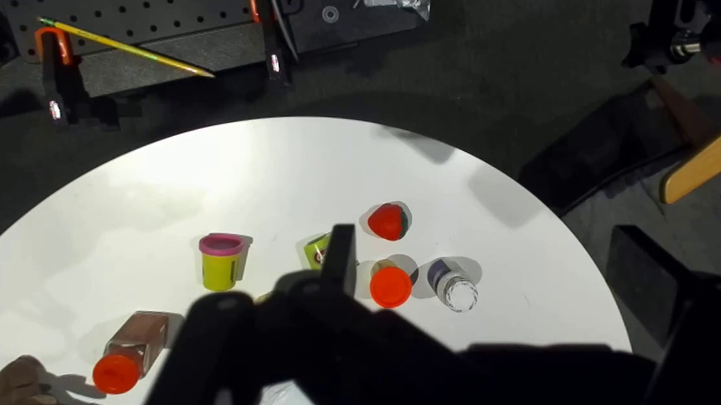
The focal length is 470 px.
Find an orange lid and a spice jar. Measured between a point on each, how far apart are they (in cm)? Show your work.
Orange lid: pixel (391, 286), depth ≈ 56.5 cm
Spice jar: pixel (133, 348), depth ≈ 47.2 cm
Offset in the image plane ≈ 25.9 cm
Depth offset = 56.5 - 47.2 = 9.3 cm
Total distance = √(offset in the image plane² + depth offset²) = √(25.9² + 9.3²) = 27.5 cm
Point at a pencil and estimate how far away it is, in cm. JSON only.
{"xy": [133, 49], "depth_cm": 51.7}
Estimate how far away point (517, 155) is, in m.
1.457
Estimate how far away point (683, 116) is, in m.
1.084
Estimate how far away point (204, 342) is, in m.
0.095
